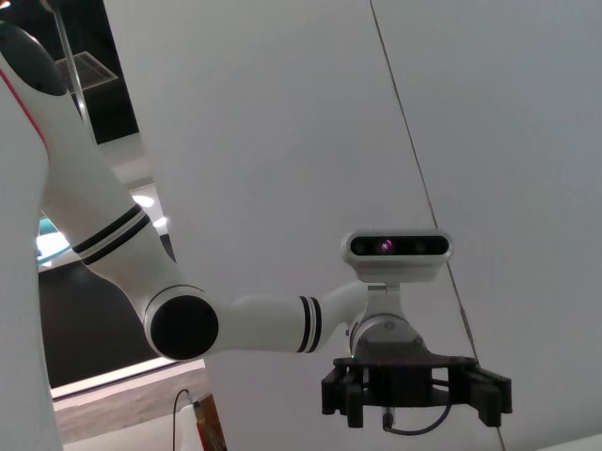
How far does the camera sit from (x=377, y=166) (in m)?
0.846

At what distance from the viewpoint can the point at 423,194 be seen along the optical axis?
2.745 ft

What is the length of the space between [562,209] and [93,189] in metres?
0.630

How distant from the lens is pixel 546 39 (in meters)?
0.829

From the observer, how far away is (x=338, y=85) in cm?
85.8

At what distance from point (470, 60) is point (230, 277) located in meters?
0.480

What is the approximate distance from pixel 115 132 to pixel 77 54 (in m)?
0.851

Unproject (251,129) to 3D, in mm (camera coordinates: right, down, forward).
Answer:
(-85, -150, 871)

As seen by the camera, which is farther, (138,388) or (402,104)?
(138,388)

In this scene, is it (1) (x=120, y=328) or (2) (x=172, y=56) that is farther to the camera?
(1) (x=120, y=328)

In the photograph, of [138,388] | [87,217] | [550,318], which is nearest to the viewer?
[87,217]

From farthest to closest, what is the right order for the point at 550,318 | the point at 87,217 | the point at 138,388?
the point at 138,388 > the point at 550,318 > the point at 87,217

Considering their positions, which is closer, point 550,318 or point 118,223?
point 118,223

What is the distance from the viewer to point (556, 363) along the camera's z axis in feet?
2.643

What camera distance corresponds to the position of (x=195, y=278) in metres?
0.875

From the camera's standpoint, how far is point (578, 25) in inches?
32.51

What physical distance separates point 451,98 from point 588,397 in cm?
46.4

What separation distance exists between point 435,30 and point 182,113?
0.402 meters

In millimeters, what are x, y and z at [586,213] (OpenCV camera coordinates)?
(393, -19, 811)

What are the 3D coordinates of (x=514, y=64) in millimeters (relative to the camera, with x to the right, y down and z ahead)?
(299, -236, 832)

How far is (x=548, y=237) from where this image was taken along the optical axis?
81.5cm

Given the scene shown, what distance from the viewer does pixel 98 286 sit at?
15.415 feet

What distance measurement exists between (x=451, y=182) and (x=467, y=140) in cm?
6.5
